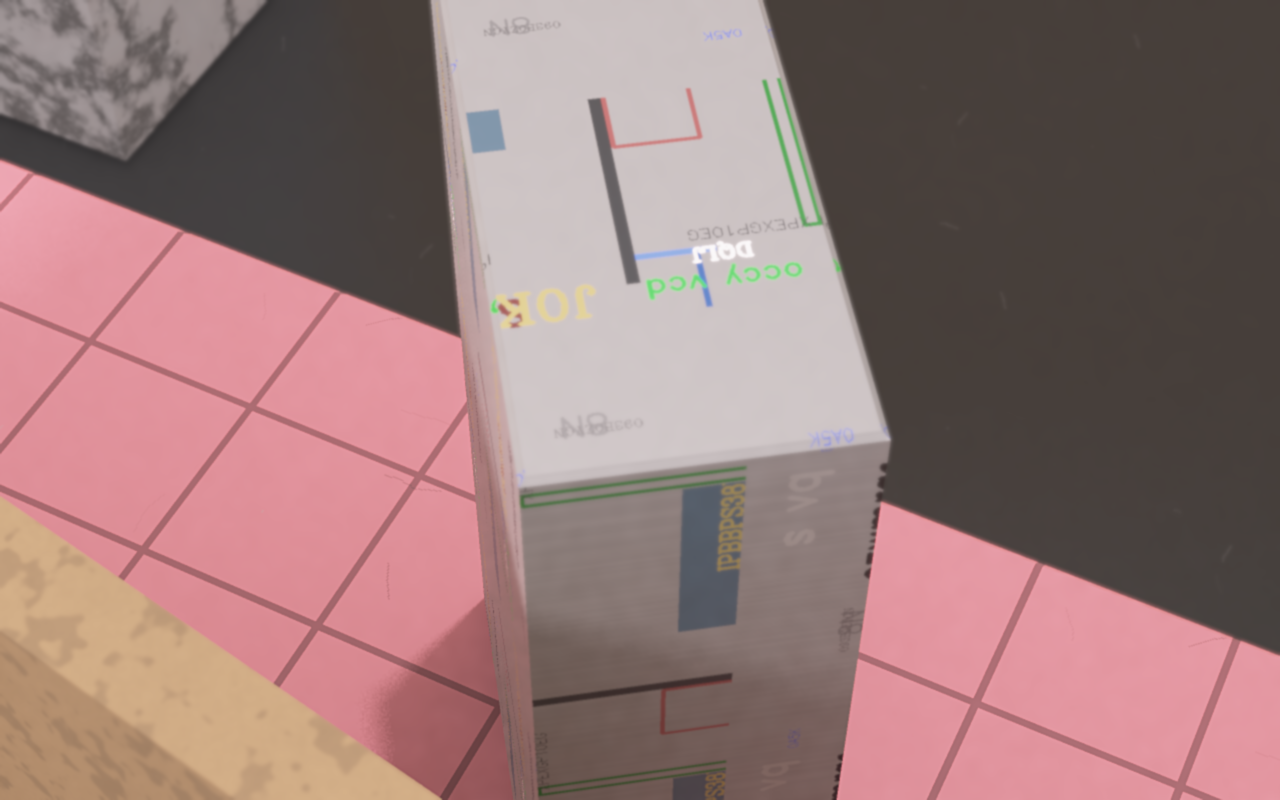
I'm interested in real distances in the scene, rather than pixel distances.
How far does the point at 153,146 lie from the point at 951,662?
1.286 meters

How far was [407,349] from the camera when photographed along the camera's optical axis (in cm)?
44.9

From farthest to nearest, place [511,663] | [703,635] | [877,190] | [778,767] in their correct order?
[877,190], [511,663], [778,767], [703,635]

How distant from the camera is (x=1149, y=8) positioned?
1.701 metres

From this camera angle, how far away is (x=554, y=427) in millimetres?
229

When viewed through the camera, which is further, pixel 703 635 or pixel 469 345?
pixel 469 345

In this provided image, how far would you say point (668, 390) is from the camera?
0.232 metres

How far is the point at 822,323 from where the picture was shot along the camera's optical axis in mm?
238

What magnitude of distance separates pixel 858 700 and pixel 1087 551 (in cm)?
102.4

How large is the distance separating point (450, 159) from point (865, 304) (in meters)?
1.229

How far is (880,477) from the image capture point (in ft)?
0.769

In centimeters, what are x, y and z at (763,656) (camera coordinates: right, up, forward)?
(1.4, -2.9, 25.8)

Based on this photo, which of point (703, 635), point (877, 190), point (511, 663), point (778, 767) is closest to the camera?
point (703, 635)

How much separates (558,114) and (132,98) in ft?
4.493

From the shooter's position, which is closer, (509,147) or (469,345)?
(509,147)

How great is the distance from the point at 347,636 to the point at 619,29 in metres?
0.173

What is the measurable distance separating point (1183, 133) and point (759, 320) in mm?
1442

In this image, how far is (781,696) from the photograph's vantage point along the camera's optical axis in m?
0.266

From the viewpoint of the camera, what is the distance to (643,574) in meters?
0.241

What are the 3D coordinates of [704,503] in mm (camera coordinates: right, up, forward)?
(7, -11, 233)

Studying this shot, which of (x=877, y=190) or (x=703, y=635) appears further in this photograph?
(x=877, y=190)

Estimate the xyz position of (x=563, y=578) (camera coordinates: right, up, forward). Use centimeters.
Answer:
(-0.8, -1.9, 23.9)

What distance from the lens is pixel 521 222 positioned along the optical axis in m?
0.247
